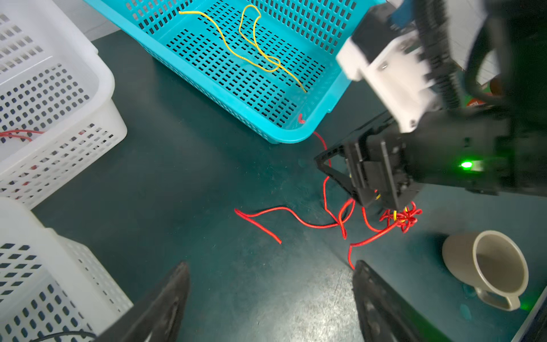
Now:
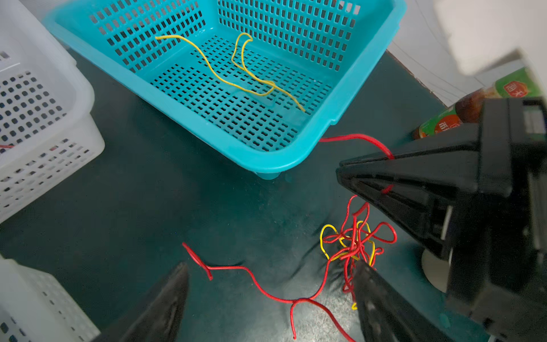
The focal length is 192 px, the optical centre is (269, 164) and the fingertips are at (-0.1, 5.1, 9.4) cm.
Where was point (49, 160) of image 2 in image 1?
[79, 144]
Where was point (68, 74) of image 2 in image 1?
[91, 63]
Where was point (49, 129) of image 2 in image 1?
[77, 114]
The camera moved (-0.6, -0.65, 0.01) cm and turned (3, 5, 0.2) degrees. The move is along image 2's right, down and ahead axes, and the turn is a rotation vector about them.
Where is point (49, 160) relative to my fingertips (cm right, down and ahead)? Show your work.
Same point in image 1: (79, 144)
Lens distortion: small
With the camera's turn undone = (79, 144) rotated by (-3, -5, -0.2) degrees = (43, 153)
Shift in y = 153 - 160 = -7 px, too small to triangulate
Depth ≈ 20.0 cm
Right of the camera ≈ -23.1 cm
Down from the camera ≈ -0.3 cm
From the fingertips = (right, down, depth) - fingertips = (-23.1, -0.3, 20.0) - (-0.1, 5.1, 9.4) = (-23.0, -5.4, 10.6) cm
Between the fingers? no
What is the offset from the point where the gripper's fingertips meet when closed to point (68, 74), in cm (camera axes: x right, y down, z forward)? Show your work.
Same point in image 1: (91, 63)
Lens distortion: small
With the camera's turn undone = (91, 63) rotated by (-3, -5, -0.2) degrees = (62, 68)
Shift in x = 62 - 68 = -6 px, too small to triangulate
Depth ≈ 19.0 cm
Right of the camera ≈ -20.1 cm
Down from the camera ≈ -8.3 cm
From the fingertips = (right, down, depth) - fingertips = (-20.1, -8.3, 19.0) - (-0.1, 5.1, 9.4) = (-20.0, -13.4, 9.6) cm
Between the fingers? no
